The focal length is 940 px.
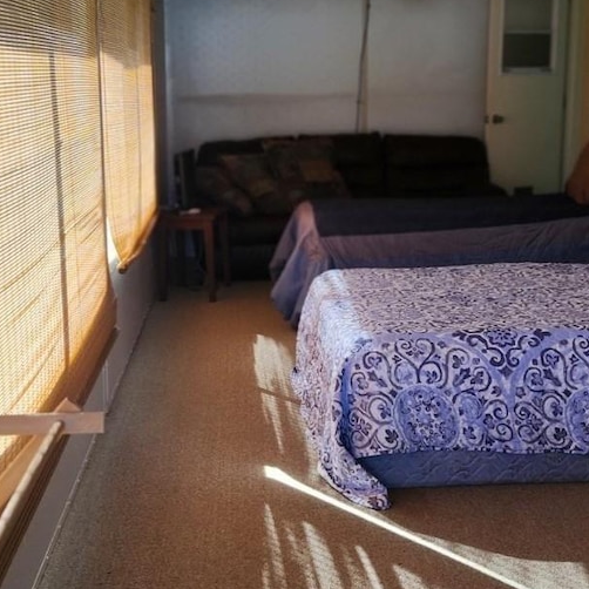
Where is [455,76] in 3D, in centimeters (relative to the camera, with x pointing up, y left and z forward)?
(163, -121, 700)

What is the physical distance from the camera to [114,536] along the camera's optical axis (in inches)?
114

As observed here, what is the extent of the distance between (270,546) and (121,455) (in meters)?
0.89

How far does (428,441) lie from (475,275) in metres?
1.09

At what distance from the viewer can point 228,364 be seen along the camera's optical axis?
4630 mm

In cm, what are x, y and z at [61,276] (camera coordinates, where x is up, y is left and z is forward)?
(5, 69, 276)

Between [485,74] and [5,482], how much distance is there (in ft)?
20.0

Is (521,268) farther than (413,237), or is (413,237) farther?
(413,237)

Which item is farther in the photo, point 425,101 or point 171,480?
point 425,101

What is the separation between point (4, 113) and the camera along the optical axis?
83.6 inches

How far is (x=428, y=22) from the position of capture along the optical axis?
690 centimetres

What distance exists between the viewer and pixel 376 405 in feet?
9.99

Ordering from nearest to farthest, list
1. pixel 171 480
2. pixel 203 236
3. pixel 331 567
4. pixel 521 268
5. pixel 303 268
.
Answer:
pixel 331 567 < pixel 171 480 < pixel 521 268 < pixel 303 268 < pixel 203 236

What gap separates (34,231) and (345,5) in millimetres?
4938

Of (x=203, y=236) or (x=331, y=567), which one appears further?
(x=203, y=236)

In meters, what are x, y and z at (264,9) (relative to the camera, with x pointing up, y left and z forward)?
(2.09, 0.22, 6.81)

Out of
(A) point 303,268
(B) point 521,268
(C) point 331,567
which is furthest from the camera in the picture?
(A) point 303,268

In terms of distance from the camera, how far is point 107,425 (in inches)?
150

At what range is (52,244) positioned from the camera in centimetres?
263

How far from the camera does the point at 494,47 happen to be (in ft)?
21.7

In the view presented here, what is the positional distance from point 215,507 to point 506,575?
95 centimetres

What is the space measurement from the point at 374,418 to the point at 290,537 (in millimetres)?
465

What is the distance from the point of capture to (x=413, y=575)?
269 cm
